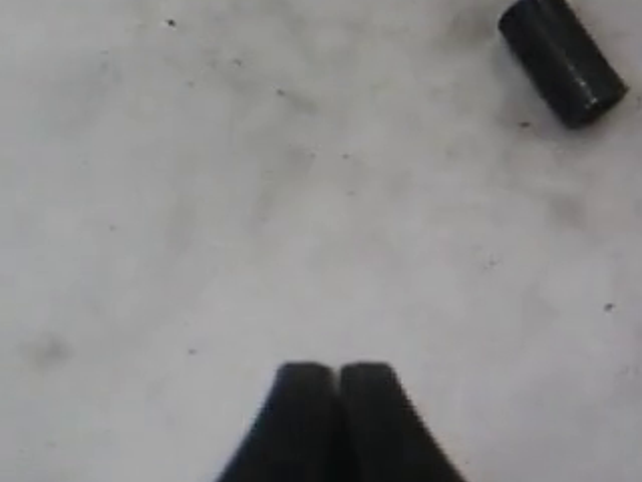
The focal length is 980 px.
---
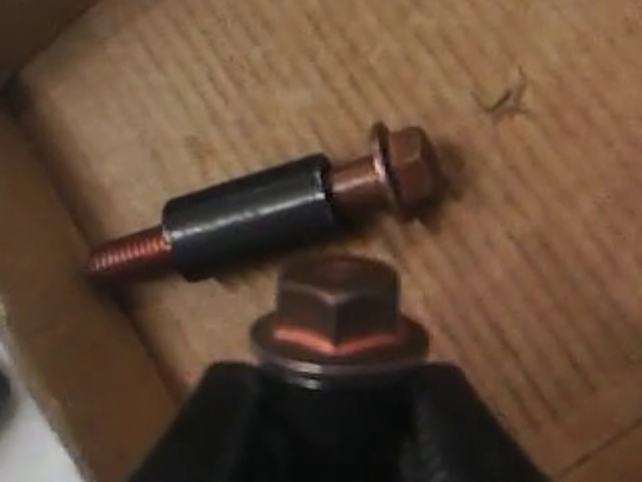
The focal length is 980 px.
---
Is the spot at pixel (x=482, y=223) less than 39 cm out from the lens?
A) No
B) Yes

B)

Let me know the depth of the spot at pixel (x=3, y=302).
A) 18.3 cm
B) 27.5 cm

A)

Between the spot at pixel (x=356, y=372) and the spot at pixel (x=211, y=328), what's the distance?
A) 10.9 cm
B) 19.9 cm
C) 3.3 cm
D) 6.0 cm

A)

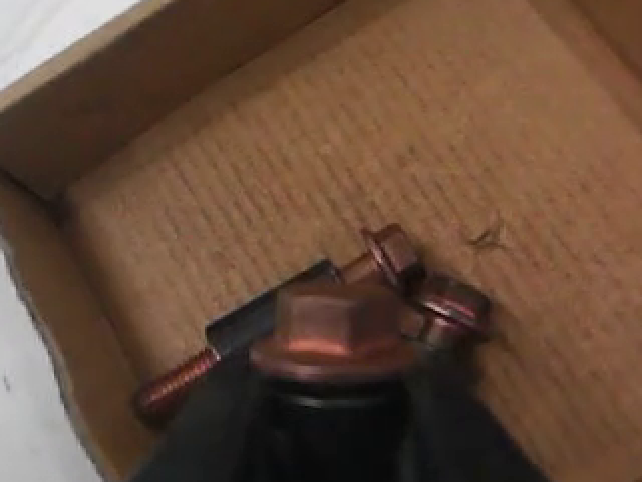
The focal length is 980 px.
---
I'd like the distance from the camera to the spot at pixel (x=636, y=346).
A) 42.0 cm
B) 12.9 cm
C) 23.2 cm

C)

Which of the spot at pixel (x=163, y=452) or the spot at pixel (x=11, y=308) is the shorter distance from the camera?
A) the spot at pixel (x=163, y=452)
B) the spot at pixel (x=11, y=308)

A)

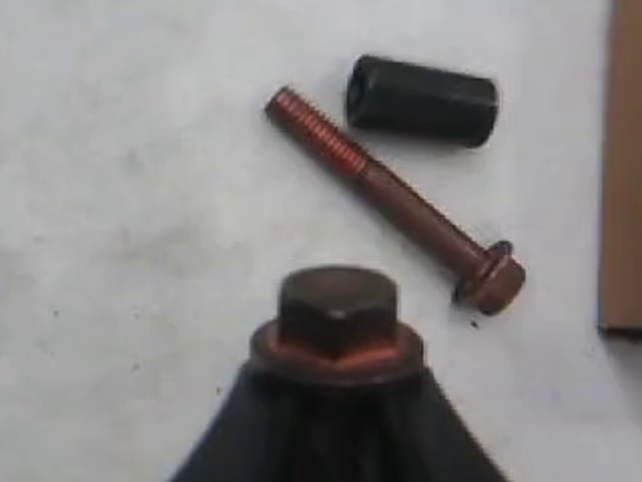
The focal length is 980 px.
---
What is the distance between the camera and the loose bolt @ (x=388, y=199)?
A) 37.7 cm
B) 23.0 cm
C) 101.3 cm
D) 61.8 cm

B)

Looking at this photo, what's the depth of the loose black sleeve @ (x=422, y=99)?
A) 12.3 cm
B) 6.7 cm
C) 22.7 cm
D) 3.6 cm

C)

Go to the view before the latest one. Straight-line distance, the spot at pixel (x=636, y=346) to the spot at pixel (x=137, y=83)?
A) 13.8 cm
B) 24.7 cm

A)

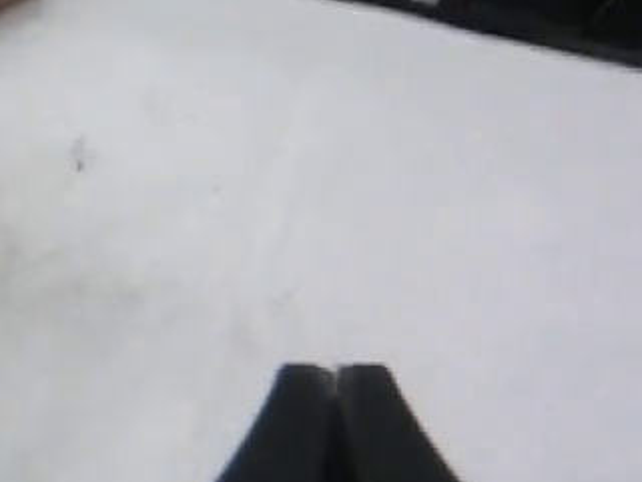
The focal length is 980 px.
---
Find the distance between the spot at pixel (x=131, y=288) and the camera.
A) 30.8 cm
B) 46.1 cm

B)

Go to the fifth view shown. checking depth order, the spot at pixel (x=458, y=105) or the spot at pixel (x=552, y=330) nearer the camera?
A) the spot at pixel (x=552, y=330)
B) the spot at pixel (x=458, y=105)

A)

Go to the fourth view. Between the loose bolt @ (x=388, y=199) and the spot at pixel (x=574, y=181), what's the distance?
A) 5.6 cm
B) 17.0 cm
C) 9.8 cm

A)

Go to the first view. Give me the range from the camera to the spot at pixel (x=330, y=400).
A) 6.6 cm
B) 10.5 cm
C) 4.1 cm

B)

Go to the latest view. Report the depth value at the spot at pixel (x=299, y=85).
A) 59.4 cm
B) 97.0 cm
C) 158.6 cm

A)

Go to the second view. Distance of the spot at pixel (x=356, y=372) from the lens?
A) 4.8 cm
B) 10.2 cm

B)

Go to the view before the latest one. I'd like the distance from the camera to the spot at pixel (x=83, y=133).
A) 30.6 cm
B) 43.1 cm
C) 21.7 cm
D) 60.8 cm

C)

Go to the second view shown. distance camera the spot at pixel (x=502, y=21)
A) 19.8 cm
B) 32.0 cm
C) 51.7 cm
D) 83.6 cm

A)

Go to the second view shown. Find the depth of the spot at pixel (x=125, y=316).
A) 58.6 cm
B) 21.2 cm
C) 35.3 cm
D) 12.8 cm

B)

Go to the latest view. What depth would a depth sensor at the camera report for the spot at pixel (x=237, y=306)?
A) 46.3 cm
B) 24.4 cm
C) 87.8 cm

A)

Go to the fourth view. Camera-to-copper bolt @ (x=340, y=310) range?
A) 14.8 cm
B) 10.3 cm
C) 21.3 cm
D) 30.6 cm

B)

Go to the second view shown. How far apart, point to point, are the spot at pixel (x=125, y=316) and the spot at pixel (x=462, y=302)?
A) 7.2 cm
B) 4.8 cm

A)

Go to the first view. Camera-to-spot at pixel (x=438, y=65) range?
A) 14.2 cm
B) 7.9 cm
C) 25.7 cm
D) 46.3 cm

C)

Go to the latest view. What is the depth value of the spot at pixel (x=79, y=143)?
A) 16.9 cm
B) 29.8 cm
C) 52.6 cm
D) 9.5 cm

C)

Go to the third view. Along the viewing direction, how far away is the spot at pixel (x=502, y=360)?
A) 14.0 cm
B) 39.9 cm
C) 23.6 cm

C)

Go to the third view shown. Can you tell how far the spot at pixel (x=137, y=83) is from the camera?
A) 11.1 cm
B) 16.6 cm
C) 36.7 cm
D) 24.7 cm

D)

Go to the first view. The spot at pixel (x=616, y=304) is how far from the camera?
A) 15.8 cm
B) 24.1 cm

B)

